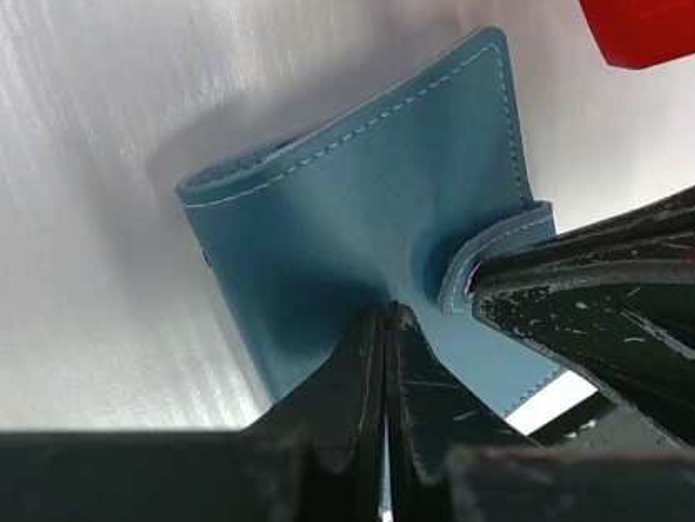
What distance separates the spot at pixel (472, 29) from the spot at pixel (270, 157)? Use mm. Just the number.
59
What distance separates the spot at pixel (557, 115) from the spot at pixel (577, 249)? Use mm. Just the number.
54
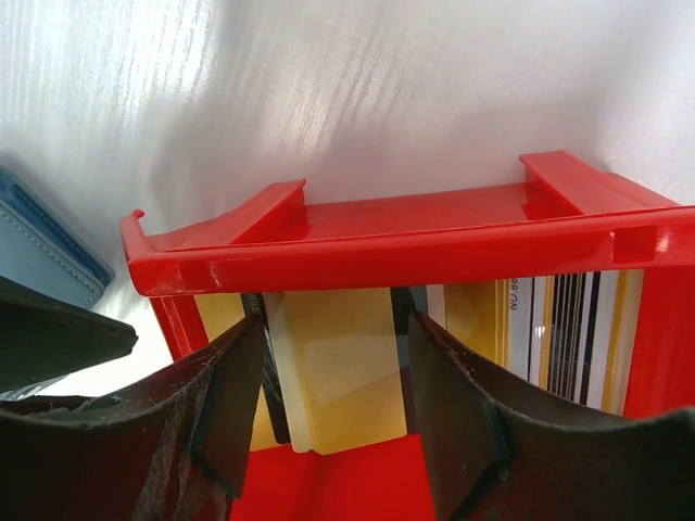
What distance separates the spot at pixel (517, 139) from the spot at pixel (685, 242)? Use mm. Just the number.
79
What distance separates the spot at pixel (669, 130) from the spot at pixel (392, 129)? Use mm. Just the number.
90
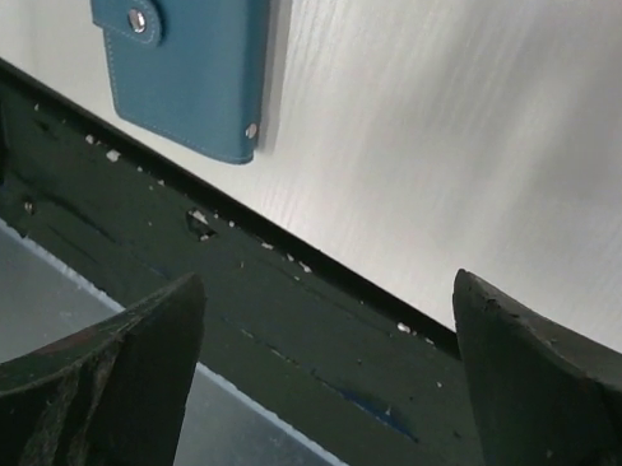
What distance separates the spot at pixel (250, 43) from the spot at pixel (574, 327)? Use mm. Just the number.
165
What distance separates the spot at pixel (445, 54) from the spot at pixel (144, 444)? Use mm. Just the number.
144
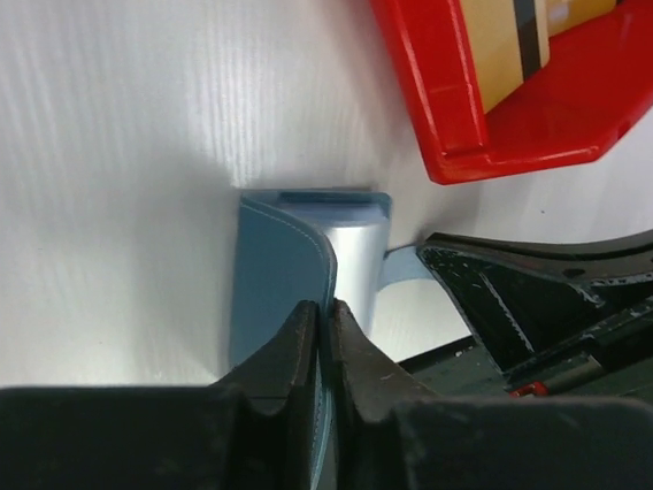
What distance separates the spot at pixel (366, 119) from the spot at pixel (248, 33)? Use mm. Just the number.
67
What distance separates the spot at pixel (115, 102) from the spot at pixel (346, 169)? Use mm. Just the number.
103
